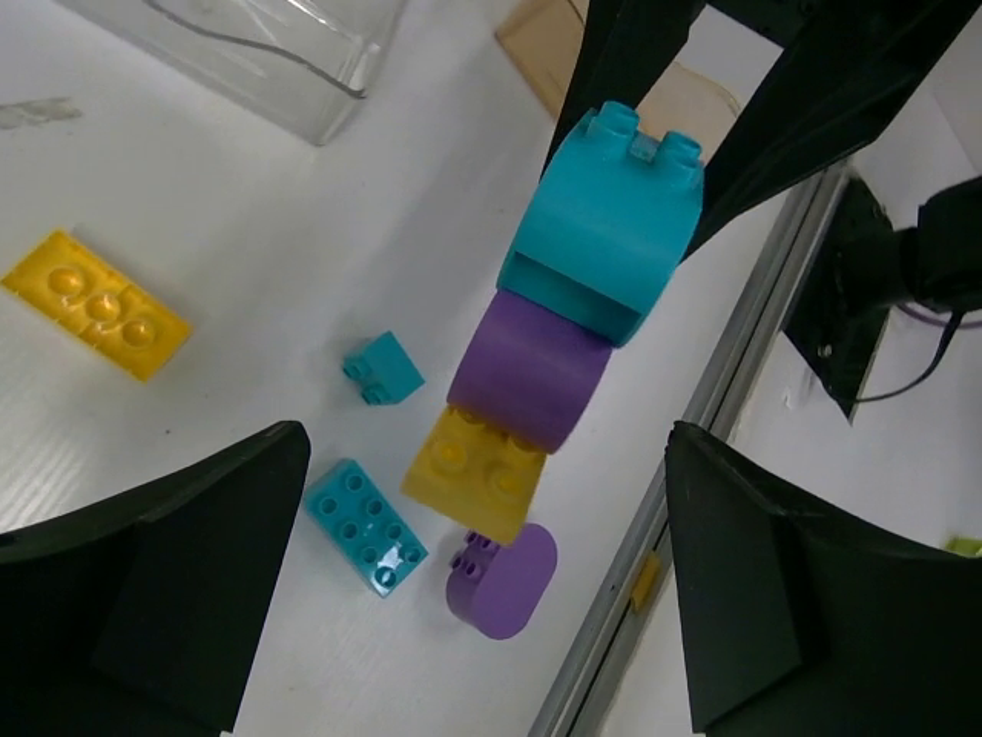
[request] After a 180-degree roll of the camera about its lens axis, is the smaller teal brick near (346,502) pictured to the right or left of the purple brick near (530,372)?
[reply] right
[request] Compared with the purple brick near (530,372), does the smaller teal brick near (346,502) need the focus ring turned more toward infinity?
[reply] yes
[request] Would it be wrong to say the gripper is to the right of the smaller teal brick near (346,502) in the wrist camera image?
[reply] no
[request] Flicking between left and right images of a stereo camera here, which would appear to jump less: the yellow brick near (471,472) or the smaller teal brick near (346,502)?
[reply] the smaller teal brick
